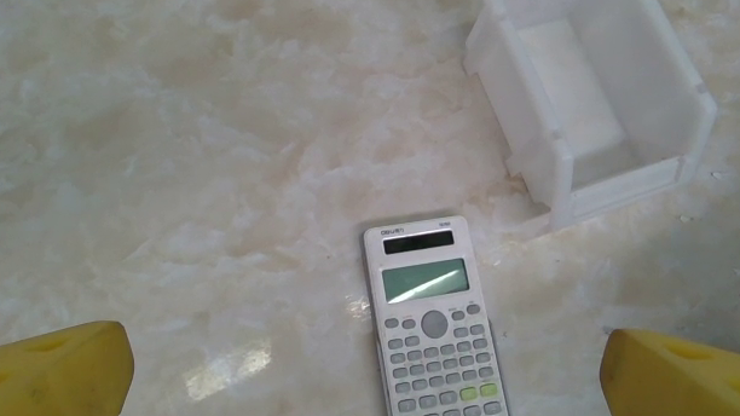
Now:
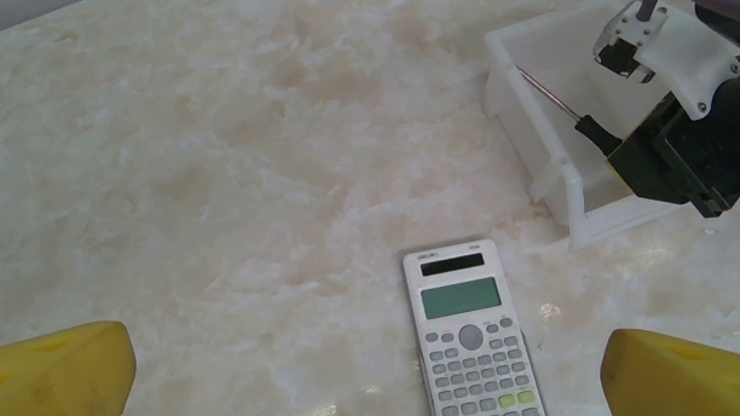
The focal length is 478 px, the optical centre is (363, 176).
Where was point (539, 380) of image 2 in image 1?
[503, 371]
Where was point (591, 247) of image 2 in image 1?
[567, 229]
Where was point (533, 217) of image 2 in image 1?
[509, 192]
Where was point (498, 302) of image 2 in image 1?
[466, 287]
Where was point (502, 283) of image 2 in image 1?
[471, 266]
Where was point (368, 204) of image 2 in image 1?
[326, 167]
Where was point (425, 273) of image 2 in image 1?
[387, 251]
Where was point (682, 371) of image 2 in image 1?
on the gripper
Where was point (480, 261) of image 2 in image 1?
[450, 240]
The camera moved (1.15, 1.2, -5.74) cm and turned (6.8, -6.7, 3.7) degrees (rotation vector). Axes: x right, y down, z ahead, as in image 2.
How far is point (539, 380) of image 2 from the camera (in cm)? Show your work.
Match in image 1: (503, 371)
Lens distortion: small
With the camera's turn undone = (503, 371) rotated by (-6.8, 6.7, -3.7) degrees = (592, 439)
Disparity in y = 439 - 380 = 59 px
Pixels from centre = 439 - 176 = 263 px
Depth = (focal length × move down - pixels from centre × move ahead) / disparity = (478 × 1.2 - 263 × (-5.74)) / 59 = (573.6 - (-1509.62)) / 59 = 2083.22 / 59 = 35.3 cm
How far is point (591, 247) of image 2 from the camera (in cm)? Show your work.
Match in image 1: (567, 229)
Lens distortion: small
With the camera's turn undone = (567, 229) rotated by (-6.8, 6.7, -3.7) degrees = (647, 276)
Disparity in x = 647 - 591 = 56 px
Pixels from centre = 647 - 363 = 284 px
Depth = (focal length × move right - pixels from centre × move ahead) / disparity = (478 × 1.15 - 284 × (-5.74)) / 56 = (549.7 - (-1630.16)) / 56 = 2179.86 / 56 = 38.9 cm
